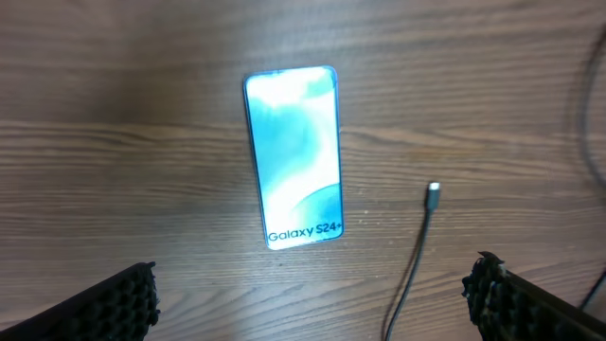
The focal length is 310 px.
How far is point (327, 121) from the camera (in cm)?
26.6
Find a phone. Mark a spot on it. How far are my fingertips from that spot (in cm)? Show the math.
Where the fingertips would meet: pixel (300, 280), depth ≈ 9.5 cm
Phone: pixel (291, 96), depth ≈ 25.4 cm
Ahead = object depth − fingertip depth = 25.4 − 9.5 = 15.9 cm
Right of the fingertips ≈ -0.9 cm
Down from the fingertips ≈ -9.5 cm
Distance = √(ahead² + right² + down²) = √(15.9² + (-0.9)² + (-9.5)²) = 18.5 cm
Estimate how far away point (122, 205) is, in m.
0.26
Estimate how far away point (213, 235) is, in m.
0.29
